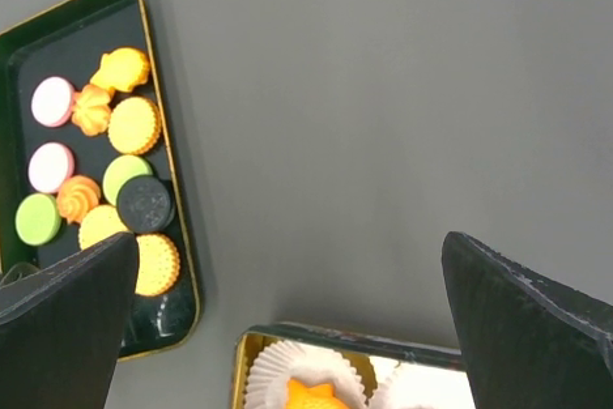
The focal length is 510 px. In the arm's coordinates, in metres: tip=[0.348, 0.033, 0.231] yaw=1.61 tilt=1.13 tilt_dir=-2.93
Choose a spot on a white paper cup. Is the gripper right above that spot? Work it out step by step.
White paper cup: at (282, 361)
Going straight down, the gripper lands at: (399, 268)
Gap right in the picture ≈ -0.079 m
Gap up in the picture ≈ -0.062 m
Picture right, in the arm's axes = (cos(yaw), sin(yaw)) = (cos(1.61), sin(1.61)) = (-0.039, 0.999)
Picture up, in the arm's axes = (-sin(yaw), cos(yaw)) = (-0.999, -0.039)
Move = gap right * picture right + gap up * picture up = -0.079 * (-0.039, 0.999) + (-0.062) * (-0.999, -0.039) = (0.065, -0.077) m
Target = tip + move = (0.348, 0.033) + (0.065, -0.077) = (0.413, -0.044) m
Distance to move = sqrt(0.065^2 + (-0.077)^2) = 0.101 m
Lined up (within 0.02 m)? 0.101 >= 0.02, so no
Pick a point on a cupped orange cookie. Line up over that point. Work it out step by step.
Cupped orange cookie: at (135, 128)
Going straight down, the gripper lands at: (399, 268)
Gap right in the picture ≈ -0.206 m
Gap up in the picture ≈ 0.112 m
Picture right, in the arm's axes = (cos(yaw), sin(yaw)) = (cos(1.61), sin(1.61)) = (-0.039, 0.999)
Picture up, in the arm's axes = (-sin(yaw), cos(yaw)) = (-0.999, -0.039)
Move = gap right * picture right + gap up * picture up = -0.206 * (-0.039, 0.999) + 0.112 * (-0.999, -0.039) = (-0.104, -0.210) m
Target = tip + move = (0.348, 0.033) + (-0.104, -0.210) = (0.244, -0.177) m
Distance to move = sqrt((-0.104)^2 + (-0.210)^2) = 0.234 m
Already lined up (within 0.02 m)? 0.234 >= 0.02, so no
